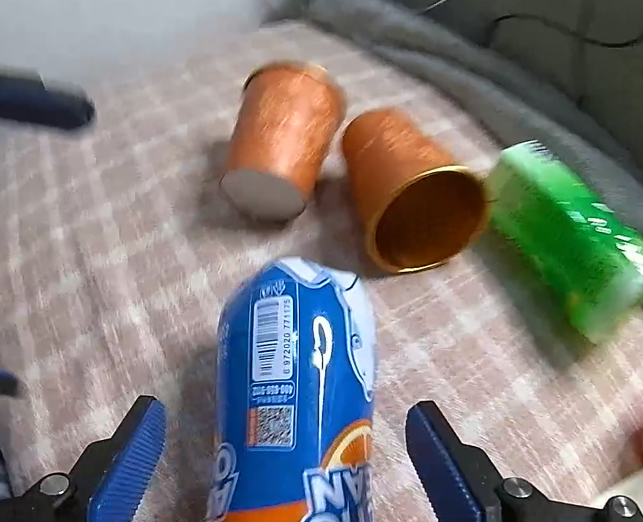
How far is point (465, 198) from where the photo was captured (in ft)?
0.712

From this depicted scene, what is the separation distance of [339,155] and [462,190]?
10.4 centimetres

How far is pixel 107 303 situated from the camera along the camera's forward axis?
0.696 feet

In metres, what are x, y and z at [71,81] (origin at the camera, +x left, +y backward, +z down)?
(0.302, -0.400, -0.234)

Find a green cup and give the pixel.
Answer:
(575, 239)

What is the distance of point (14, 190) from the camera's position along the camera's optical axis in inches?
10.80

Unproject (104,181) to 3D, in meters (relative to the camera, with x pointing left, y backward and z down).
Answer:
(0.163, -0.273, -0.064)

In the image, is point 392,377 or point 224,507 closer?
point 224,507

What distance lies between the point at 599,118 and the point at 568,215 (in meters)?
0.142

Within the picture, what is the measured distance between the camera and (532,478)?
163 millimetres

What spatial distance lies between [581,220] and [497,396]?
10.5 centimetres

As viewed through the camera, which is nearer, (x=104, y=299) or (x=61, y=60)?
(x=104, y=299)

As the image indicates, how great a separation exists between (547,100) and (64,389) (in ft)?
1.294

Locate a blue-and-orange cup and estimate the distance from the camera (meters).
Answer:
(293, 430), 0.116 meters

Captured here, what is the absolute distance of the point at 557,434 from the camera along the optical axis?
0.576ft

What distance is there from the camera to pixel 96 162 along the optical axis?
28.7 centimetres

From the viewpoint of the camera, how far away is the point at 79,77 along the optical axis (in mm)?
403

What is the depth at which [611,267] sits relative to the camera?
169 mm

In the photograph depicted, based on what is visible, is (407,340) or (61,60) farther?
(61,60)
